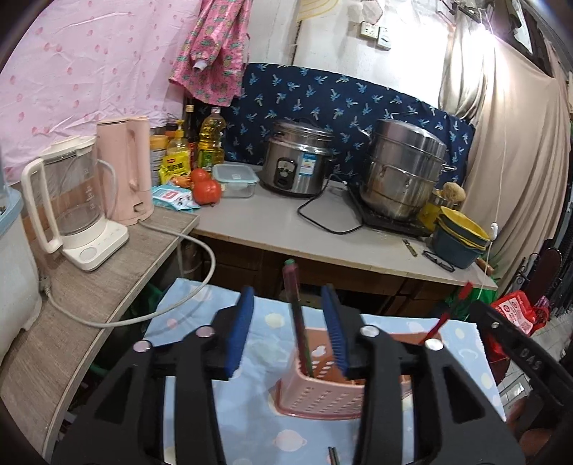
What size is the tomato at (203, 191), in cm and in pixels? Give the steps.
Real span ≈ 8.5 cm
Edge pixels: (192, 193), (221, 190)
Span in the image = sqrt((221 - 192)^2 + (193 - 190)^2) = 29 px
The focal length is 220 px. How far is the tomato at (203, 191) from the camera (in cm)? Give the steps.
Distance = focal length * real span / span in the image = 220 * 8.5 / 29 = 64.5 cm
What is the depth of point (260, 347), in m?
0.32
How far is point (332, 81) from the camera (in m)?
0.79
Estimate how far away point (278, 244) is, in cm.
52.9
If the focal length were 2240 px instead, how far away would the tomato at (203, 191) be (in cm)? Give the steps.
Distance = focal length * real span / span in the image = 2240 * 8.5 / 29 = 656.6 cm
